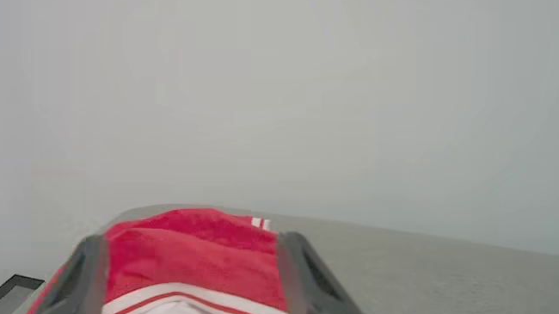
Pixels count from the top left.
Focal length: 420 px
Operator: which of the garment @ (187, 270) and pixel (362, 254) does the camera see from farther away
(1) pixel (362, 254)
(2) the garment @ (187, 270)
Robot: 1
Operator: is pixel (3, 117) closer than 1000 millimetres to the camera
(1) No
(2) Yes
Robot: 2
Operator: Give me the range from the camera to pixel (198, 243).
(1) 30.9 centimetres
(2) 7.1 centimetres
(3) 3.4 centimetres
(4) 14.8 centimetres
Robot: 1
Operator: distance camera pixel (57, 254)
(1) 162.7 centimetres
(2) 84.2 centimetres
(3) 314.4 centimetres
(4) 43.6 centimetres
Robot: 2
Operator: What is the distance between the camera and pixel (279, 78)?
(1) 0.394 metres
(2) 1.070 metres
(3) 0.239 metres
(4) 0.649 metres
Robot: 4
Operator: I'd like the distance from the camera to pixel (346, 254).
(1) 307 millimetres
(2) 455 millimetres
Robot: 2
